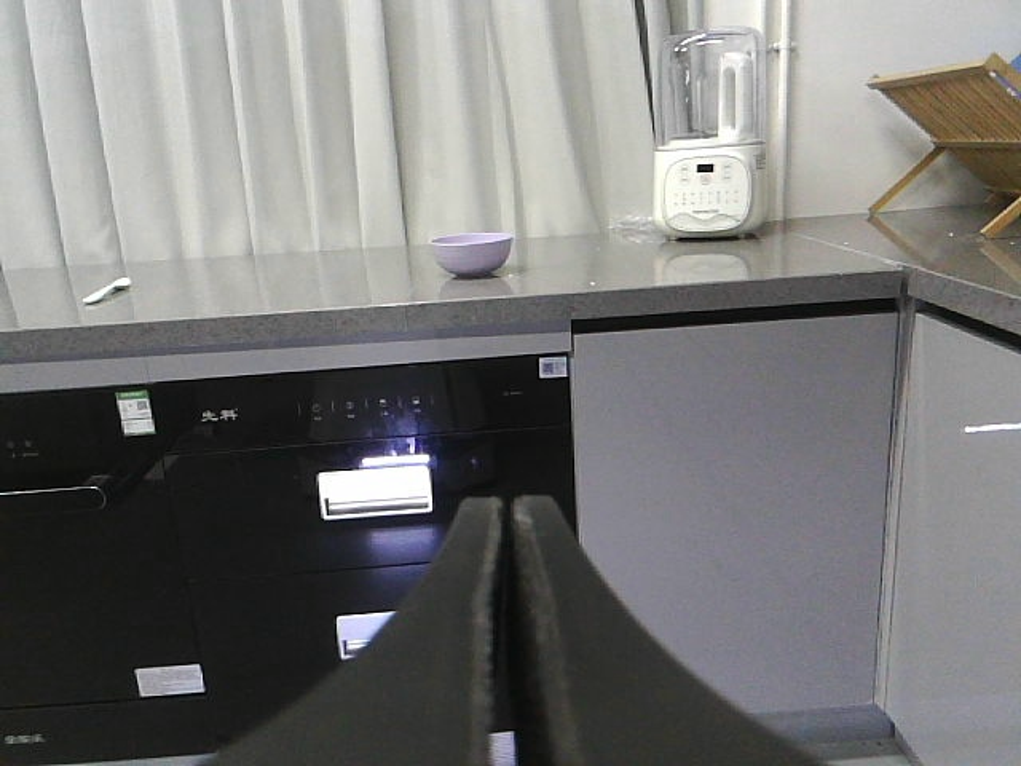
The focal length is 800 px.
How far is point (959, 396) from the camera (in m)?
0.993
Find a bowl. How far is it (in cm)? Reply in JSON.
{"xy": [473, 254], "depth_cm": 120.1}
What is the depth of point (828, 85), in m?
1.630
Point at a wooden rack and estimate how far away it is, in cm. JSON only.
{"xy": [965, 104], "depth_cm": 134.5}
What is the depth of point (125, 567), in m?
1.187
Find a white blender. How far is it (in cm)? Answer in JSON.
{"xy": [710, 99], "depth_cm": 147.5}
